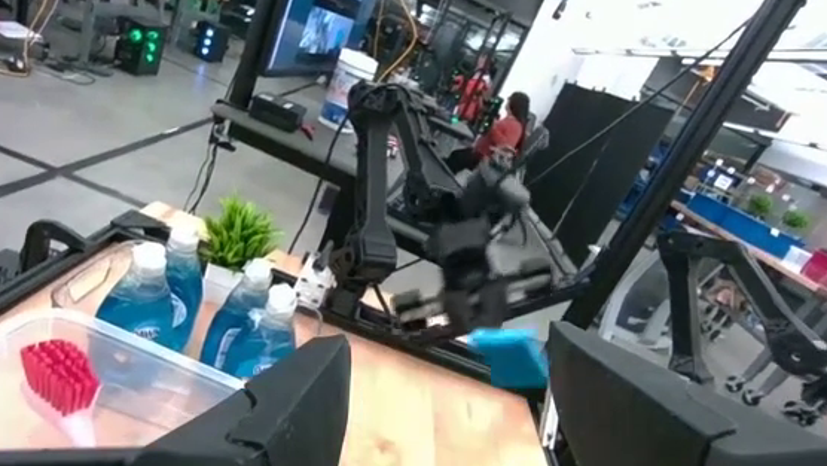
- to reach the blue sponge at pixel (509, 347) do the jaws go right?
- yes
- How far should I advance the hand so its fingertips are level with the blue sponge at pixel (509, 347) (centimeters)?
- 33.6 cm
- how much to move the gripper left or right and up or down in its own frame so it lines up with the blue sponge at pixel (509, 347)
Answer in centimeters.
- 10.1 cm to the right; 20.0 cm down
